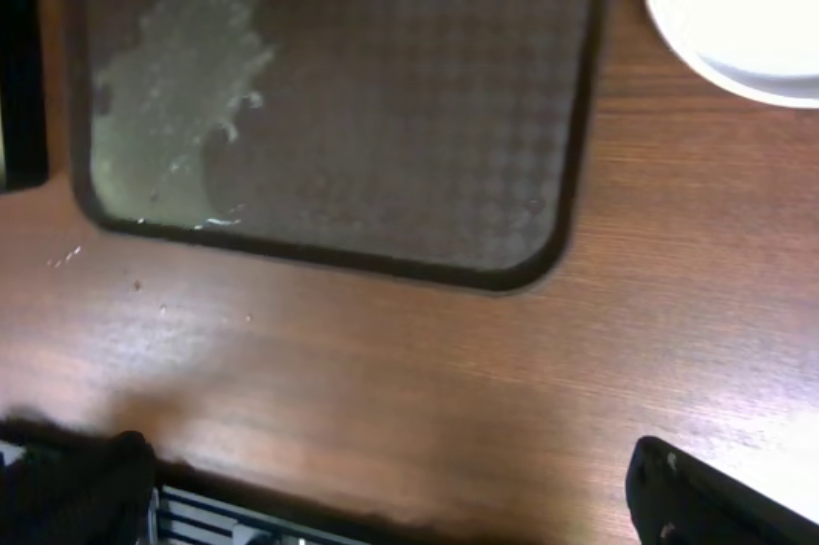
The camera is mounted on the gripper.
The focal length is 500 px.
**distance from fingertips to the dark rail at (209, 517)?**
426 millimetres

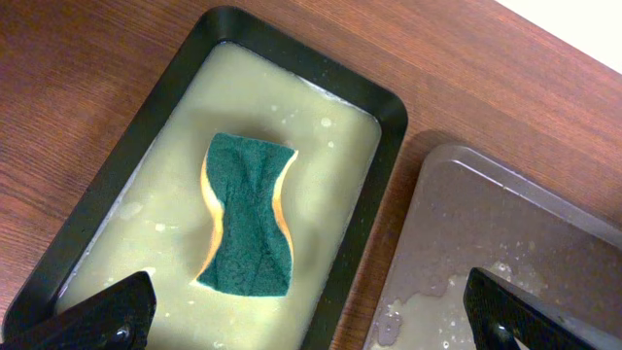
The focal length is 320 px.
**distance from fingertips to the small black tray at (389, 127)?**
223 millimetres

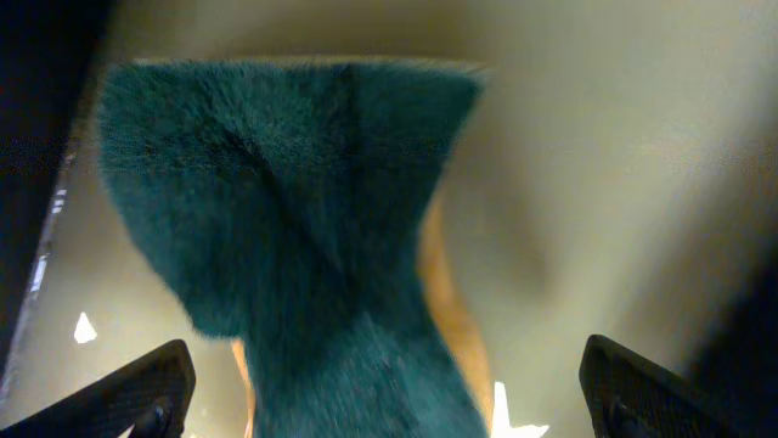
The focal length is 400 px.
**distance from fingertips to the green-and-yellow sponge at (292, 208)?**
43 millimetres

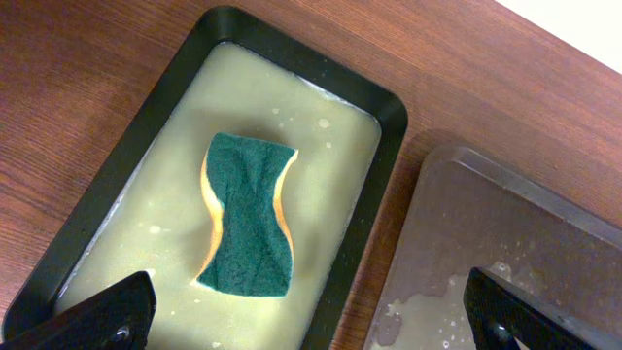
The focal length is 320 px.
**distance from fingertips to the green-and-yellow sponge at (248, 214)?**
137 millimetres

